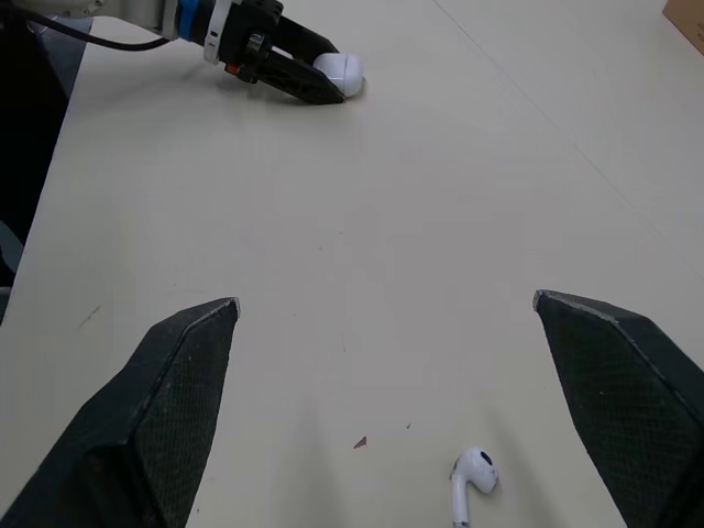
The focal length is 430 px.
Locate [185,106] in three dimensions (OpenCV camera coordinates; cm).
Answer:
(-13.6, -12.8, 34.9)

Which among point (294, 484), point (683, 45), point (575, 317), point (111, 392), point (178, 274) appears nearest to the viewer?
point (111, 392)

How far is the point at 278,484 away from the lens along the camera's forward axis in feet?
0.58

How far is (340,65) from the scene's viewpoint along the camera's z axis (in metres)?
0.37

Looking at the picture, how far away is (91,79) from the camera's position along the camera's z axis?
0.37 meters

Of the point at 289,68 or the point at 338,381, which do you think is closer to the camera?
the point at 338,381

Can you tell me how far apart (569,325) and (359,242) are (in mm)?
182

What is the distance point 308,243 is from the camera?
0.26 metres

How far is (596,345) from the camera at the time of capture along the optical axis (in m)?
0.08

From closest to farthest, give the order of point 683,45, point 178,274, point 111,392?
point 111,392 < point 178,274 < point 683,45

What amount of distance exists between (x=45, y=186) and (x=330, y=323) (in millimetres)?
225

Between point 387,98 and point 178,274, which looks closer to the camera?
point 178,274

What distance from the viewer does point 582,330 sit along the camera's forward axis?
0.275ft

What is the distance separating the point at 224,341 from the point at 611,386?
0.249ft

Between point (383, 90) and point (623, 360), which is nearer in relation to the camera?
point (623, 360)

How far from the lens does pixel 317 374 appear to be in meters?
0.21

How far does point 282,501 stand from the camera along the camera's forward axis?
17.1cm

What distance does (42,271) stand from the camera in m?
0.24

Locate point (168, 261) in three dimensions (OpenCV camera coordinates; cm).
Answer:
(-10.7, -0.1, 25.0)

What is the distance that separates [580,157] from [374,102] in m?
0.17

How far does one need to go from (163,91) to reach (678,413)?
0.40 metres

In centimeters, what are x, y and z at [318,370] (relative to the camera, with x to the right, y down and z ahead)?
(-1.6, 5.2, 20.9)

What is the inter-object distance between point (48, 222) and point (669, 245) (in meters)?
0.40
